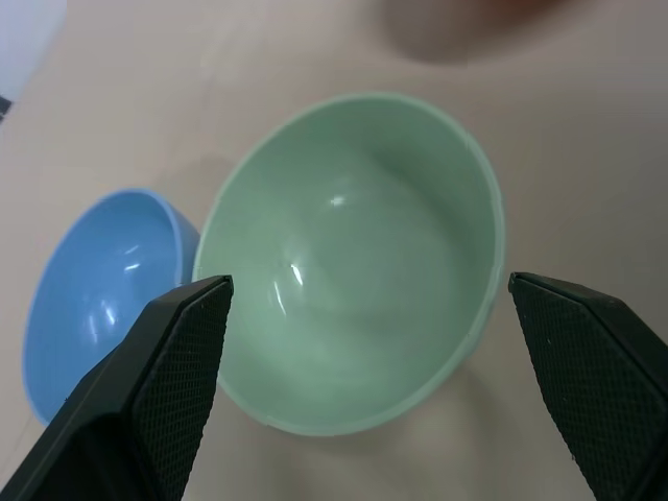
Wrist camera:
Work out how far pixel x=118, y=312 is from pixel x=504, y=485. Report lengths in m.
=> approx. 0.239 m
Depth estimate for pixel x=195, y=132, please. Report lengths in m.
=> approx. 0.310 m
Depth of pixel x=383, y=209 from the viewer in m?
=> approx. 0.196 m
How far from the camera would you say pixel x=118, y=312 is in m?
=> approx. 0.266 m
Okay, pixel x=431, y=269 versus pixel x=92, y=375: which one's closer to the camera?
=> pixel x=92, y=375
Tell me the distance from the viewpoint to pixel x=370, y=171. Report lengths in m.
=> approx. 0.196 m
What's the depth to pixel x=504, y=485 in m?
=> approx. 0.142 m
